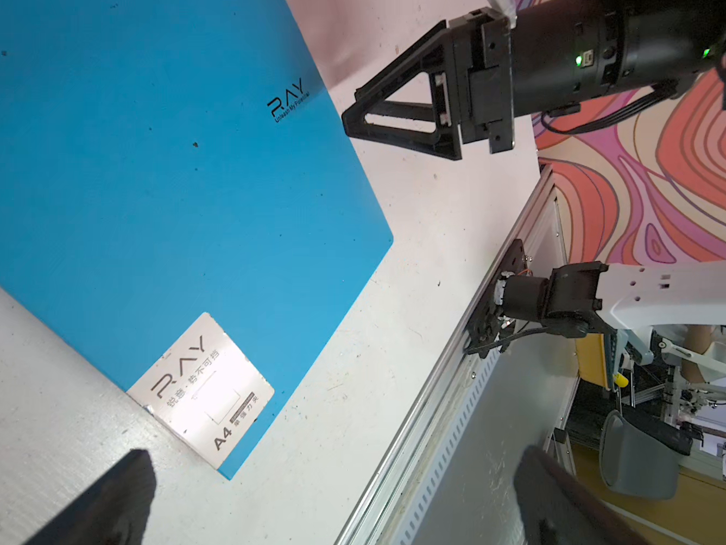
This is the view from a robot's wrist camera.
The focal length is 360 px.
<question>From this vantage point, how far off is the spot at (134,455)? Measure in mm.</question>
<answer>84 millimeters</answer>
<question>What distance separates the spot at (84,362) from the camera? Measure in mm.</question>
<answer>186 millimeters</answer>
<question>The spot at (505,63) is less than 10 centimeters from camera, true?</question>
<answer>no</answer>
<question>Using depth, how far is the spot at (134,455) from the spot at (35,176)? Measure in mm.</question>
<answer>139 millimeters</answer>
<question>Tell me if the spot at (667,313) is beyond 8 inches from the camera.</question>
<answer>yes</answer>
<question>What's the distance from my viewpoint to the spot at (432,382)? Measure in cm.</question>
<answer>46.9 centimeters</answer>
